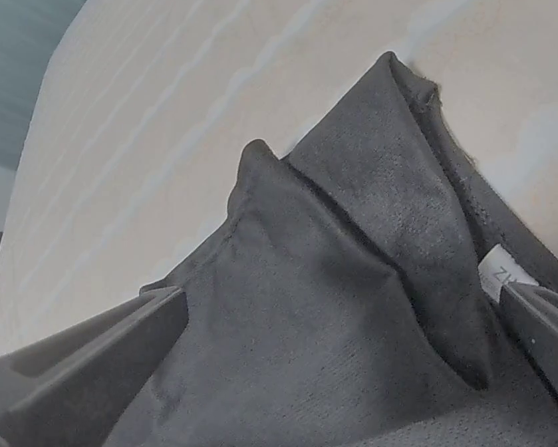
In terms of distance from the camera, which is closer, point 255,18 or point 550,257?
point 550,257

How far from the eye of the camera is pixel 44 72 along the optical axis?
1535 millimetres

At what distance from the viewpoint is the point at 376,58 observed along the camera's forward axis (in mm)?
146

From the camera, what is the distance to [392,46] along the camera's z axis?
0.140 metres

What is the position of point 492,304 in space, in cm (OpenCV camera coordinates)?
(6.5, 2.9, 9.8)

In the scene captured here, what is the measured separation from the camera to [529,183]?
0.321 feet

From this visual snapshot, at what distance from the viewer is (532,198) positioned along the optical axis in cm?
9.7

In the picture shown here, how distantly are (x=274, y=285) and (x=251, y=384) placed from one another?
44 mm

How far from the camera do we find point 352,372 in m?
0.114

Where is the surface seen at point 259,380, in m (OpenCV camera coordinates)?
(-0.009, 0.066, 0.147)

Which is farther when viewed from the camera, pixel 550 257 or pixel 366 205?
pixel 366 205

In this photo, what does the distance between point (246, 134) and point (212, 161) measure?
0.105ft

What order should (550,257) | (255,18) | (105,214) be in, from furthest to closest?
1. (105,214)
2. (255,18)
3. (550,257)

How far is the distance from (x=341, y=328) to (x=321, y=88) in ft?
0.374

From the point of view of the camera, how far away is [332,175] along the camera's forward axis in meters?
0.139

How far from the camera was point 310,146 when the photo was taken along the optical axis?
0.492 feet

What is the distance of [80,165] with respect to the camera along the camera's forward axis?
1.442 ft

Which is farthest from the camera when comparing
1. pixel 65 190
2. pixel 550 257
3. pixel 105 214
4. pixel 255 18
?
pixel 65 190

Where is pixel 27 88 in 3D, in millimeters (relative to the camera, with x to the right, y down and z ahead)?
(-1412, -634, 1604)

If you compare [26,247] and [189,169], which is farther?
[26,247]

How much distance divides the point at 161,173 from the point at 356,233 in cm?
18.5

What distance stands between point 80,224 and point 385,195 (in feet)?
1.234

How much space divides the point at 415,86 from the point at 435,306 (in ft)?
0.265
